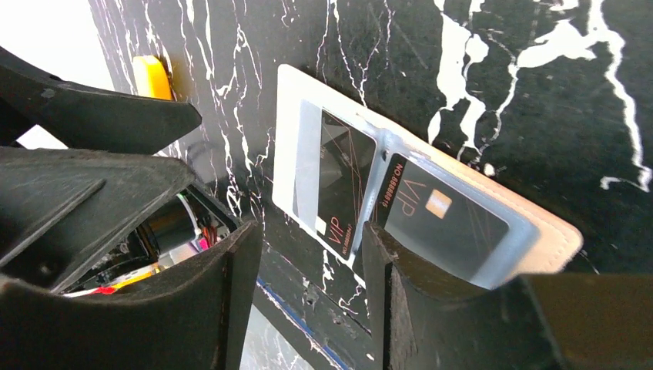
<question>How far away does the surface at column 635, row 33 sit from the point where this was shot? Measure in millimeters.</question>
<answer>84 millimeters</answer>
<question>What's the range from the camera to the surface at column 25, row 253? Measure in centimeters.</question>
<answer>13.9 centimeters</answer>
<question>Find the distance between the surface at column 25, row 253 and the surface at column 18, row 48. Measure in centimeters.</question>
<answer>50.0 centimeters</answer>
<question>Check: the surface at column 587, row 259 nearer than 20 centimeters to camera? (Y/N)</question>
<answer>Y</answer>
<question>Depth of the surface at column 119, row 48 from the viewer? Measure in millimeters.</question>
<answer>433 millimeters</answer>
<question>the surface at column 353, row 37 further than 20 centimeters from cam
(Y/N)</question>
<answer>N</answer>
